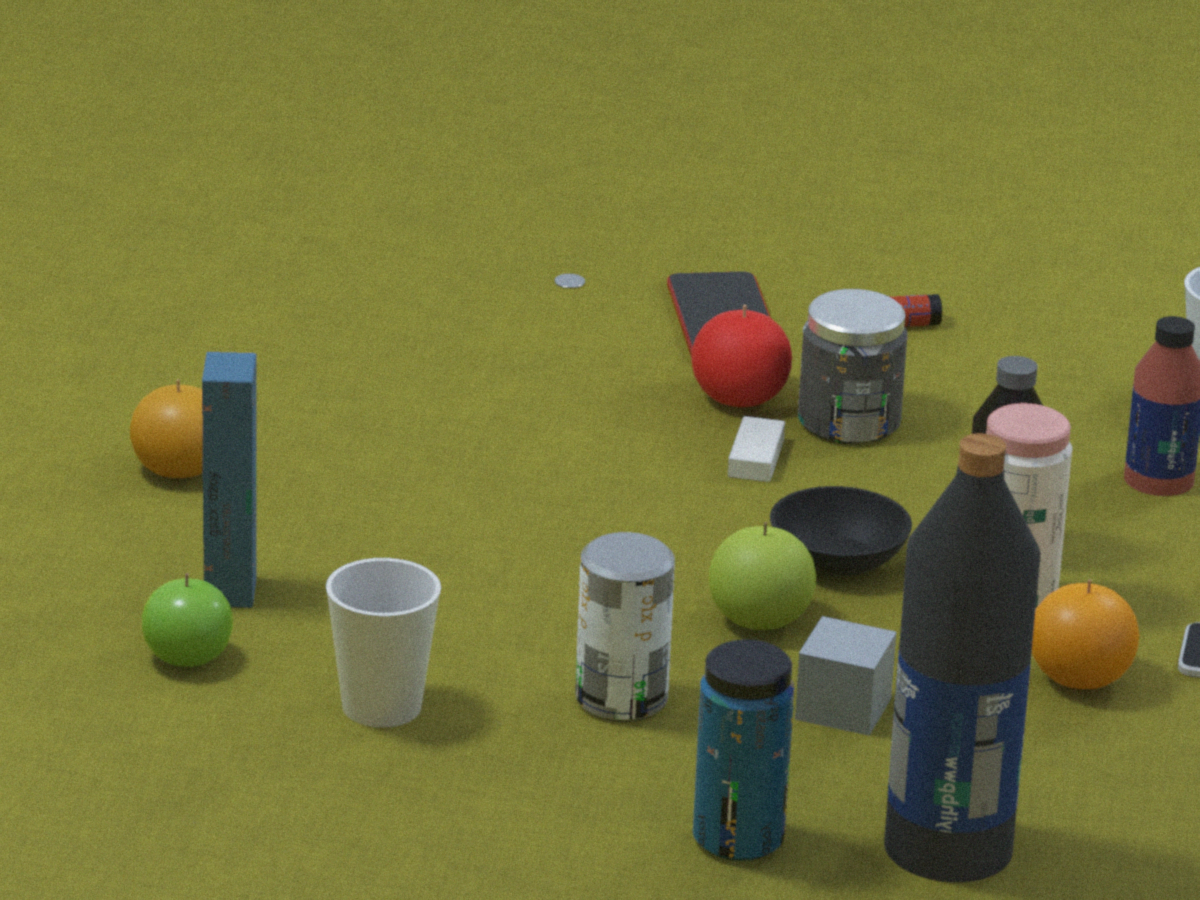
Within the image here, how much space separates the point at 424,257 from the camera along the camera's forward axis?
3819 mm

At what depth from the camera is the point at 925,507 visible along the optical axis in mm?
3459

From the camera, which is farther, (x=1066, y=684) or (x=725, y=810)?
(x=1066, y=684)

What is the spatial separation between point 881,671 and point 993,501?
300 millimetres

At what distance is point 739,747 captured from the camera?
296.4 centimetres

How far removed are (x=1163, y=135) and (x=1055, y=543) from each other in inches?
35.76

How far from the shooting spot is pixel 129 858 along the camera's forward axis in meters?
2.990

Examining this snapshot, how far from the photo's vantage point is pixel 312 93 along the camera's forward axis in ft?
13.502

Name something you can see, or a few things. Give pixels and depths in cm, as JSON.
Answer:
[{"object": "bottle", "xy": [963, 676], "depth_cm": 292.3}, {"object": "jar", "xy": [743, 750], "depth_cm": 296.5}]

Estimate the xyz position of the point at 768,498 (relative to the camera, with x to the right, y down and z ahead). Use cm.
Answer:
(13.1, 3.8, 346.3)

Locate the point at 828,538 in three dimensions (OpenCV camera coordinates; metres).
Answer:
(0.174, 0.068, 3.402)

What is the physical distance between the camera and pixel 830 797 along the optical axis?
10.128ft

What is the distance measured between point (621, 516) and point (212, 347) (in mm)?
426

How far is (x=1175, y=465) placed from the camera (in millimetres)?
3476

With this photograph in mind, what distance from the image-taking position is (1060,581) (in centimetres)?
336.4

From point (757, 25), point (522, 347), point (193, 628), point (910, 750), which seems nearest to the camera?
point (910, 750)

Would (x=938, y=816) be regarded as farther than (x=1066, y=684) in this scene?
No

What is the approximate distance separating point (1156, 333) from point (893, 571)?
28.8 centimetres
